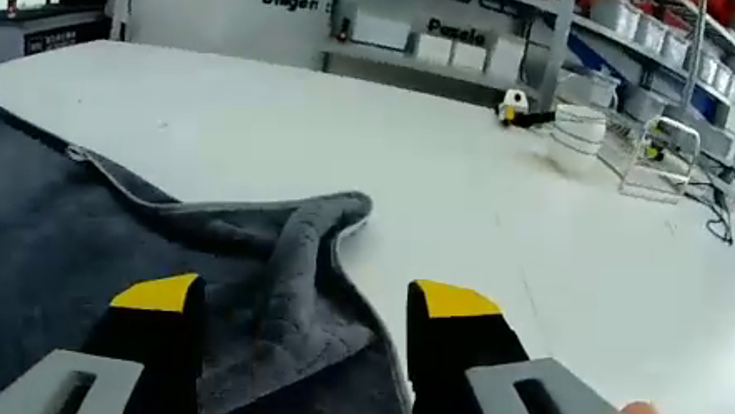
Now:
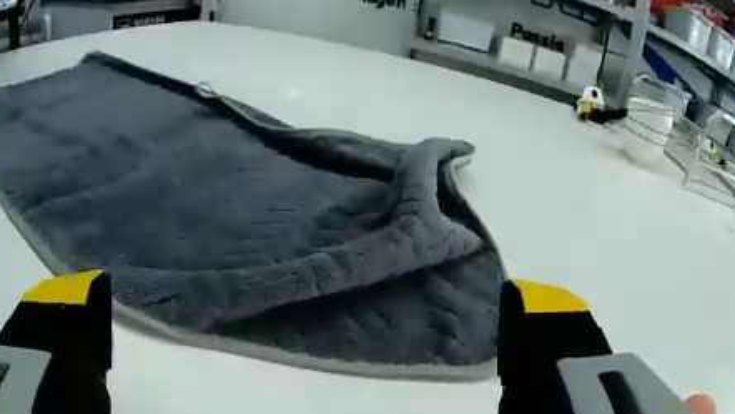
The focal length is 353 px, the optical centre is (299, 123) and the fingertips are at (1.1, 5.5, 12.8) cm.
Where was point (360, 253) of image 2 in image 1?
[228, 374]
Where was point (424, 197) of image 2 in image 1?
[300, 292]
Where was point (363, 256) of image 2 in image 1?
[231, 378]
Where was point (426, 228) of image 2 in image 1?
[300, 335]
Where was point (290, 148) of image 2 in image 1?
[160, 225]
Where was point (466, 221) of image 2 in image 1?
[354, 309]
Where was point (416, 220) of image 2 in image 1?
[289, 326]
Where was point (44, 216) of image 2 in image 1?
out of view
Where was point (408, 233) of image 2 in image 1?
[279, 344]
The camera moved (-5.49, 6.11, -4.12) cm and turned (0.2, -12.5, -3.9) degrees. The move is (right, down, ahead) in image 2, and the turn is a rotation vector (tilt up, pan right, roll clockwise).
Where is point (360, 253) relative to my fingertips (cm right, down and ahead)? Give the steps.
Same point in image 1: (228, 374)
Lens distortion: too large to triangulate
Depth by eye ≈ 18.6 cm
Right of the camera ≈ 3.4 cm
Down from the camera ≈ 7.3 cm
Offset = (right, down, depth) - fingertips = (3.4, 7.3, 18.6) - (1.1, 5.5, 12.8) = (2.3, 1.8, 5.8) cm
Would closing now pinch that exact spot? no
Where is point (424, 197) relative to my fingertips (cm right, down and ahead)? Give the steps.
Same point in image 1: (300, 292)
Lens distortion: too large to triangulate
Depth by eye ≈ 22.5 cm
Right of the camera ≈ 8.5 cm
Down from the camera ≈ 5.0 cm
Offset = (right, down, depth) - fingertips = (8.5, 5.0, 22.5) - (1.1, 5.5, 12.8) = (7.4, -0.5, 9.7) cm
Would closing now pinch that exact spot? no
